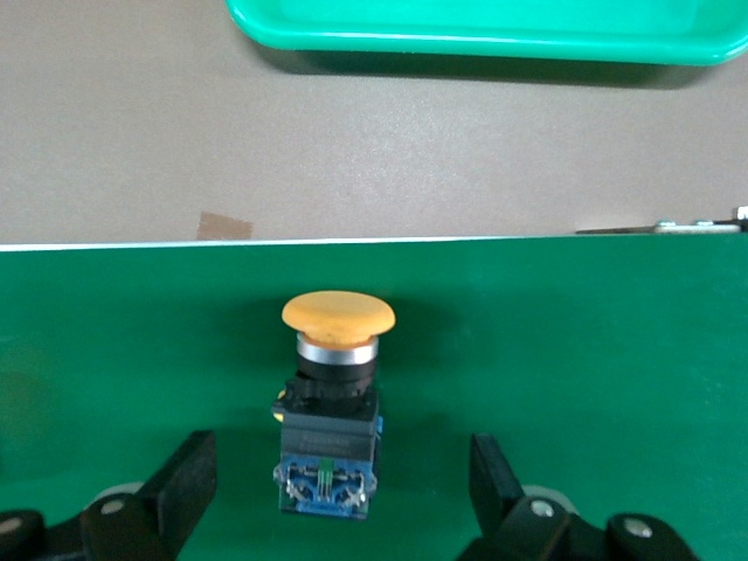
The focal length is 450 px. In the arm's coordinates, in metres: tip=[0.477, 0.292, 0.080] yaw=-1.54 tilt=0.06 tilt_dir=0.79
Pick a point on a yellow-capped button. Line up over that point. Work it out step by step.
Yellow-capped button: pixel (333, 387)
Where the gripper would land: (347, 446)
Error right in the image ≈ -0.002 m
Error up in the image ≈ 0.026 m
Image right, in the arm's axes = (cos(yaw), sin(yaw)) = (cos(-1.54), sin(-1.54)) = (0.031, -1.000)
Image up, in the arm's axes = (-sin(yaw), cos(yaw)) = (1.000, 0.031)
Move = error right · image right + error up · image up = -0.002 · (0.031, -1.000) + 0.026 · (1.000, 0.031) = (0.026, 0.003) m
Target = tip + move = (0.477, 0.292) + (0.026, 0.003) = (0.503, 0.295) m
Distance to move = √(0.026² + 0.003²) = 0.026 m
Lined up to begin with (within 0.02 m)? 0.026 ≥ 0.02, so no
